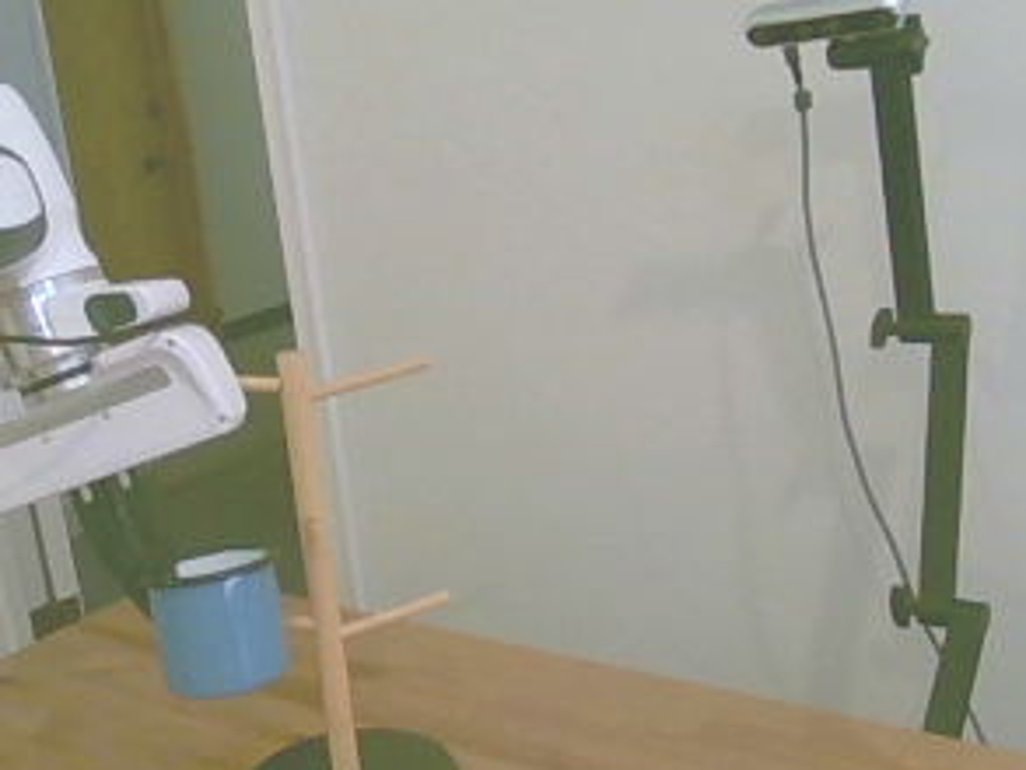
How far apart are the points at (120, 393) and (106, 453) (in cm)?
3.9
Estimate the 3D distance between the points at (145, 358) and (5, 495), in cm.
13.4
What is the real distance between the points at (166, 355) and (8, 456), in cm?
12.9
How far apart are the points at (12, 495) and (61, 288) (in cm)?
14.2
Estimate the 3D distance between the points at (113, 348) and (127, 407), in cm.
4.0
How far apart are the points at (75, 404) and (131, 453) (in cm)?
4.8
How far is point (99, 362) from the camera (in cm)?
84.4
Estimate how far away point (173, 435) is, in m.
0.852
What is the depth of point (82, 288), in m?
0.845
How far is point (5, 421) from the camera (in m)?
0.879
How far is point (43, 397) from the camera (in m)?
0.867
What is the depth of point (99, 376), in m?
0.856
